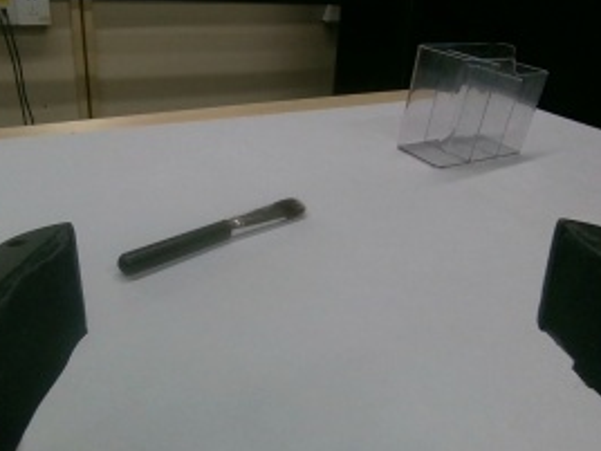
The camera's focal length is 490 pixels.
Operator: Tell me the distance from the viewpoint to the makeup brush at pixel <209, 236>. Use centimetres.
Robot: 29.1 centimetres
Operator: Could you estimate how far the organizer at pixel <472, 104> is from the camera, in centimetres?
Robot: 43.1 centimetres
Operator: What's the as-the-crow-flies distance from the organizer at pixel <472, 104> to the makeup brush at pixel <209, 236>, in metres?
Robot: 0.271 metres
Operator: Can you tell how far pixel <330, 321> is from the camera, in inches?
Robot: 9.8 inches
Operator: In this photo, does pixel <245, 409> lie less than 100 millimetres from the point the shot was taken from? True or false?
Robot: false
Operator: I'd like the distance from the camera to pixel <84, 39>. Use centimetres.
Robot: 135.9 centimetres
